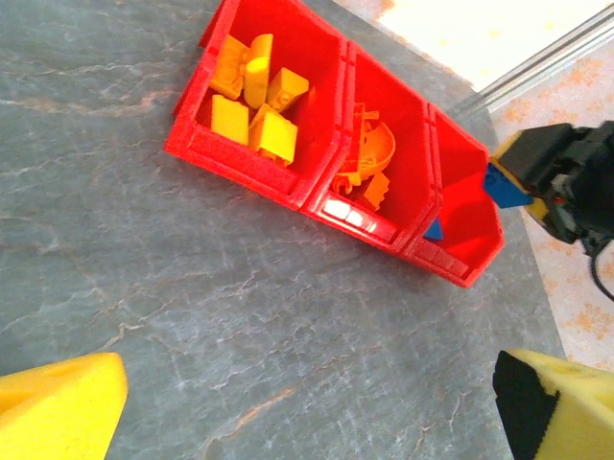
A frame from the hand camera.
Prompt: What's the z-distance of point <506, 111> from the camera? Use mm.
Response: Approximately 790 mm

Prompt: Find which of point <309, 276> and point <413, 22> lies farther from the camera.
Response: Point <413, 22>

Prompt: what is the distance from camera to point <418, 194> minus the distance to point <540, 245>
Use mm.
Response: Approximately -309 mm

